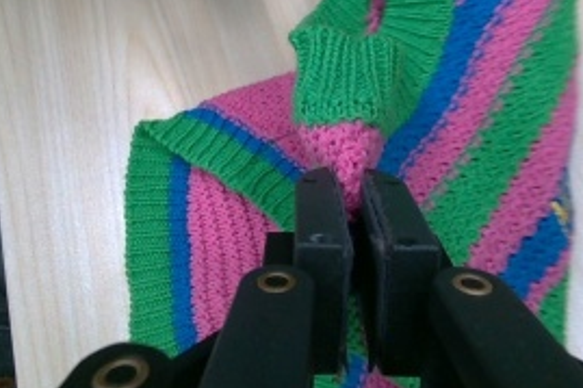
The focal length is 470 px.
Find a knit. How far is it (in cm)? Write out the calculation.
Location: (428, 92)
Opposite edges: (133, 141), (570, 133)
Size in pixels = √((570 − 133)² + (141 − 133)²) = 437 px
Physical size ≈ 16.1 cm
Depth = focal length × physical size / size in pixels = 470 × 16.1 / 437 = 17.3 cm
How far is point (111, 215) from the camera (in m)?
0.18
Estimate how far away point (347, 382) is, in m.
0.13
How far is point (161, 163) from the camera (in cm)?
18.5
